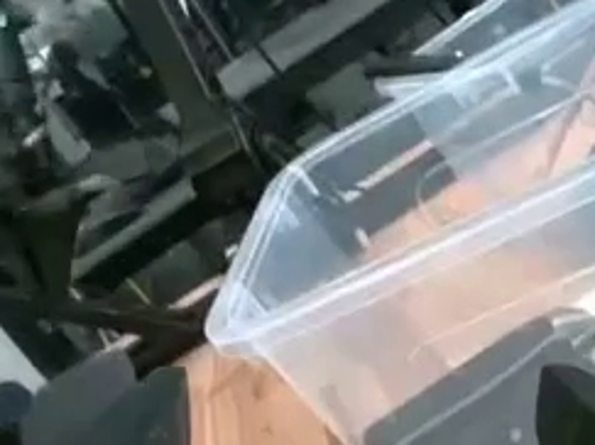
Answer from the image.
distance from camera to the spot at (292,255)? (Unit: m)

About 0.397 m

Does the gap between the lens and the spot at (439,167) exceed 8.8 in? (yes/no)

Yes

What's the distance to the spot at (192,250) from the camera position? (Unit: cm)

About 129.4 cm

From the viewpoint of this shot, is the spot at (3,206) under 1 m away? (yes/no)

Yes

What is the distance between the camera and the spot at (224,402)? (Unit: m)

About 0.613 m

